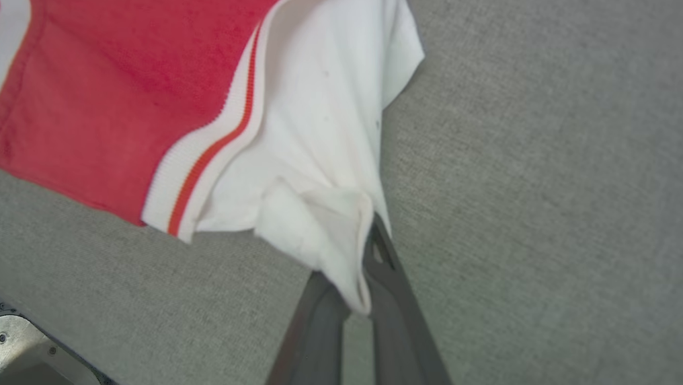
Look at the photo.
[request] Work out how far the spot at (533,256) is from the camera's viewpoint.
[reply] From the viewpoint of this photo, the spot at (533,256) is 5.1 inches away.
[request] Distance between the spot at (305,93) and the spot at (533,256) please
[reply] Measured in 3D, the distance from the spot at (305,93) to the spot at (533,256) is 4.5 inches.
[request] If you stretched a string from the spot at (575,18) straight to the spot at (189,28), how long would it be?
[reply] Measured in 3D, the distance from the spot at (575,18) to the spot at (189,28) is 6.7 inches.
